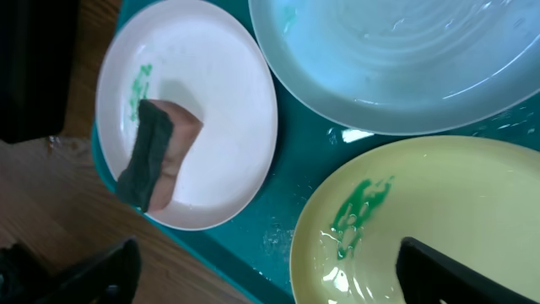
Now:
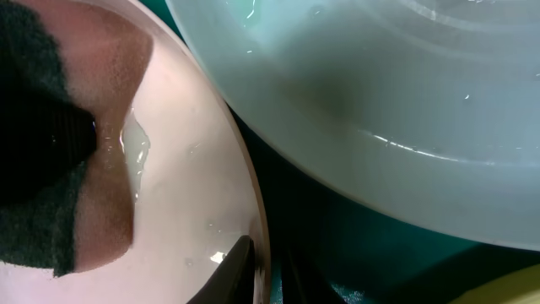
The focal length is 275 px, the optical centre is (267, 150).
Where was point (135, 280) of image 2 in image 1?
[215, 151]
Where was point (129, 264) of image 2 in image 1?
[214, 143]
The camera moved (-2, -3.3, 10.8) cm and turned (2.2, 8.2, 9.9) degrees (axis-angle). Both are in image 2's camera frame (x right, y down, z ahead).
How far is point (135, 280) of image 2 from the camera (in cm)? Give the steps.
In image 1: (215, 151)
Lens distortion: small
Without the rotation = (215, 151) rotated by (-2.2, -8.2, -9.9) degrees = (175, 175)
Disparity in y = 175 - 280 = -105 px
Pixels from centre = 175 - 150 = 25 px
Depth = (focal length * move down - pixels from centre * move ahead) / disparity = (275 * (-3.3) - 25 * 10.8) / (-105) = (-907.5 - 270) / (-105) = -1177.5 / (-105) = 11.2 cm
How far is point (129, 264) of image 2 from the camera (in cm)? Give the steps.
In image 1: (214, 143)
Lens distortion: small
Without the rotation = (214, 143) rotated by (-2.2, -8.2, -9.9) degrees = (172, 167)
Disparity in y = 167 - 264 = -97 px
Pixels from centre = 167 - 150 = 17 px
Depth = (focal length * move down - pixels from centre * move ahead) / disparity = (275 * (-3.3) - 17 * 10.8) / (-97) = (-907.5 - 183.6) / (-97) = -1091.1 / (-97) = 11.2 cm
